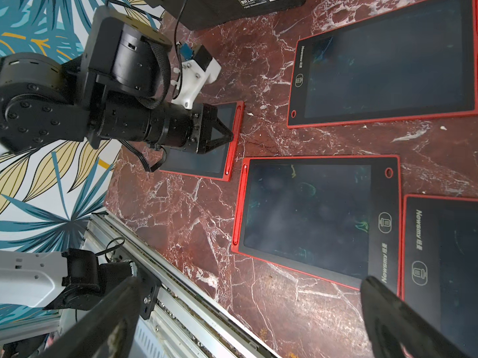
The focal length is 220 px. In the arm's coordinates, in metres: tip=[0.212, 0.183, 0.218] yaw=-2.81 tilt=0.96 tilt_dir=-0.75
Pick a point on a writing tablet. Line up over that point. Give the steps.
Writing tablet: at (408, 64)
Where the gripper would land: (350, 263)
Error right in the image ~ 0.096 m
Error up in the image ~ 0.209 m
Image right, in the arm's axes = (cos(yaw), sin(yaw)) = (cos(-2.81), sin(-2.81)) = (-0.946, -0.326)
Image up, in the arm's axes = (-sin(yaw), cos(yaw)) = (0.326, -0.946)
Move = error right * image right + error up * image up = 0.096 * (-0.946, -0.326) + 0.209 * (0.326, -0.946) = (-0.023, -0.229) m
Target = tip + move = (0.212, 0.183) + (-0.023, -0.229) = (0.189, -0.046) m
Distance to move = sqrt((-0.023)**2 + (-0.229)**2) = 0.230 m
Lined up already (within 0.02 m)? 0.230 >= 0.02, so no
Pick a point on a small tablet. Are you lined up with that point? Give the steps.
Small tablet: at (316, 217)
Where the gripper would land: (350, 263)
Error right in the image ~ -0.034 m
Error up in the image ~ 0.051 m
Image right, in the arm's axes = (cos(yaw), sin(yaw)) = (cos(-2.81), sin(-2.81)) = (-0.946, -0.326)
Image up, in the arm's axes = (-sin(yaw), cos(yaw)) = (0.326, -0.946)
Move = error right * image right + error up * image up = -0.034 * (-0.946, -0.326) + 0.051 * (0.326, -0.946) = (0.049, -0.037) m
Target = tip + move = (0.212, 0.183) + (0.049, -0.037) = (0.261, 0.146) m
Distance to move = sqrt(0.049**2 + (-0.037)**2) = 0.061 m
Lined up (within 0.02 m)? 0.061 >= 0.02, so no
